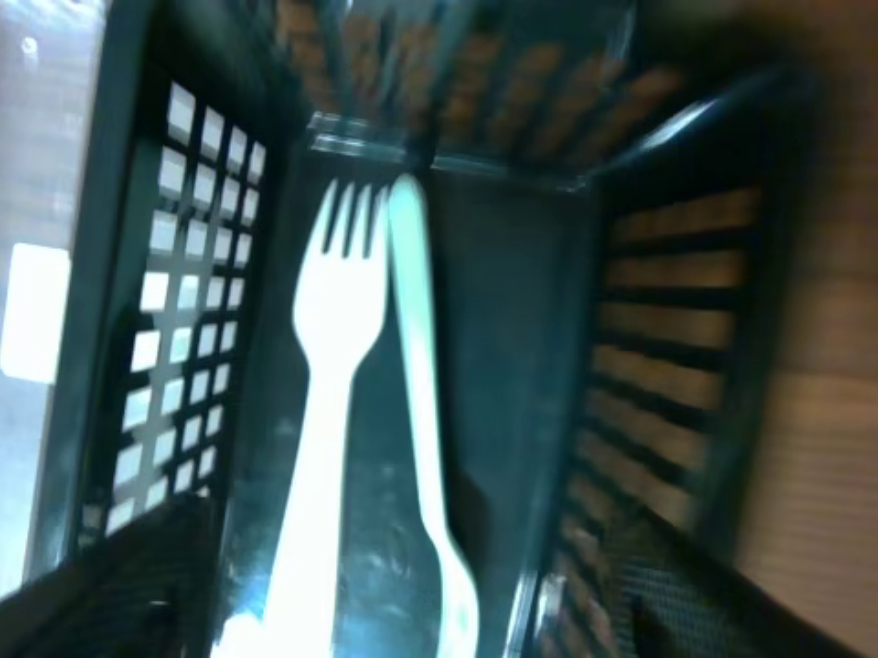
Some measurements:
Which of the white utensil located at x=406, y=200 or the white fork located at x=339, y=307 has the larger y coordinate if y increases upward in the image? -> The white utensil
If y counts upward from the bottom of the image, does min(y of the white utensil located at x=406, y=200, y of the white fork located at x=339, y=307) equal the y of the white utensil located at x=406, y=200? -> No
